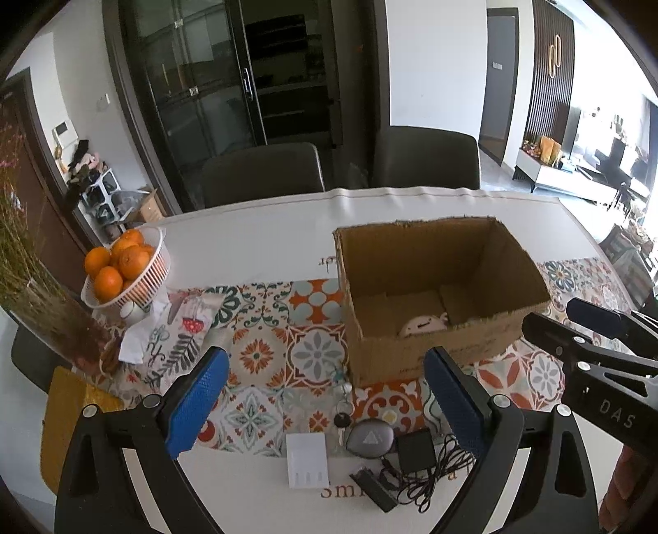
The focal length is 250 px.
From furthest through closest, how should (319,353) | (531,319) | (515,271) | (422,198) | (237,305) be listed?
(422,198), (237,305), (319,353), (515,271), (531,319)

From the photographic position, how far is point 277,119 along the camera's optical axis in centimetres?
275.8

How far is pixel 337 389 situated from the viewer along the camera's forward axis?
0.987ft

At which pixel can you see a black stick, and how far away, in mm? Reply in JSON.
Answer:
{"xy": [372, 489], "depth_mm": 208}

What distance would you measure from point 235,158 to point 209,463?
0.721 m

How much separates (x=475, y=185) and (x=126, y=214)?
195.0cm

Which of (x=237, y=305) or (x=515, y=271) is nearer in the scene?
(x=515, y=271)

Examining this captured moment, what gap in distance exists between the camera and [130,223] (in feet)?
4.439

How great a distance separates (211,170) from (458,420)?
79.2 centimetres

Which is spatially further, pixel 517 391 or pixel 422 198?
pixel 422 198

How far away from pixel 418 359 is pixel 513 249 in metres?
0.190

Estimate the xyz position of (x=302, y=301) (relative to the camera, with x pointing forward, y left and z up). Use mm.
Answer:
(420, 39, -36)

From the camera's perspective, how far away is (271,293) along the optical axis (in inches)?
17.21

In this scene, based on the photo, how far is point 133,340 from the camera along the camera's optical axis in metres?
0.274

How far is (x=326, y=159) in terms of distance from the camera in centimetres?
230.7

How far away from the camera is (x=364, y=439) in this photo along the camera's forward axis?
0.249 m

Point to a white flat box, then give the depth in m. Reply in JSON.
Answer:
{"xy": [306, 460], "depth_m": 0.247}

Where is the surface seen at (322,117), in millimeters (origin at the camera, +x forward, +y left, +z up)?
(2760, 46, 2069)

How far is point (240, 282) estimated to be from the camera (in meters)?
0.460

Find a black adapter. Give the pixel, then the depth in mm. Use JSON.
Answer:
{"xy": [415, 449], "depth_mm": 231}

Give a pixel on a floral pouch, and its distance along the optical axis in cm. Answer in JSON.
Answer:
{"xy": [181, 328], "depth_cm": 33.6}

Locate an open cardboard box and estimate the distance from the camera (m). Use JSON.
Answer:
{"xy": [390, 357], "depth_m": 0.227}
